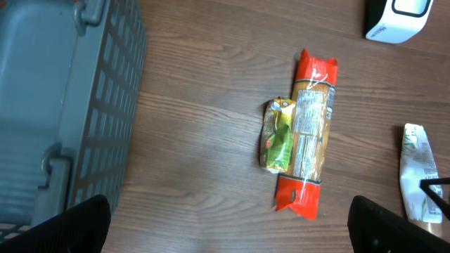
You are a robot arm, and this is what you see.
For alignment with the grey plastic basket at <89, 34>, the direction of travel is left.
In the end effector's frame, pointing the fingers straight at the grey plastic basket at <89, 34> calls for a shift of 11.2 cm left and 5.9 cm up.
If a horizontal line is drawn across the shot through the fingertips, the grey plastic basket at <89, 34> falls above it.
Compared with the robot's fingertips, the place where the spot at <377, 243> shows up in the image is lower.
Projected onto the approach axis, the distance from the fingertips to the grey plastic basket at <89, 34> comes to 12.9 cm.
